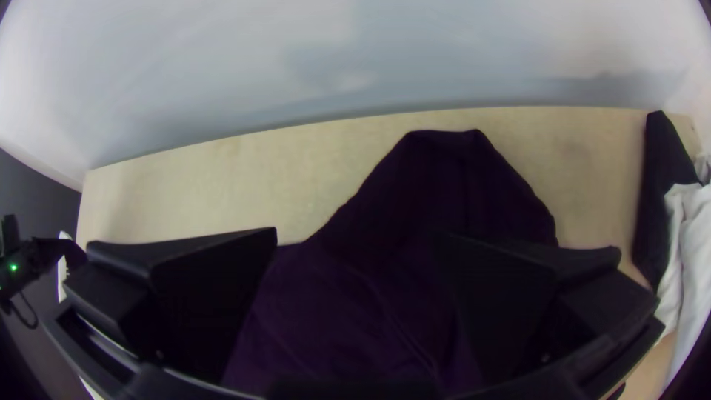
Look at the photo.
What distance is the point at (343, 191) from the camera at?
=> ~17.7 centimetres.
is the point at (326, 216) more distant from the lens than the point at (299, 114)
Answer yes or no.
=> No.
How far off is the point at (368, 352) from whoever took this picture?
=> ~12.1 centimetres.
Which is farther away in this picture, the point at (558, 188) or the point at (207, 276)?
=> The point at (558, 188).
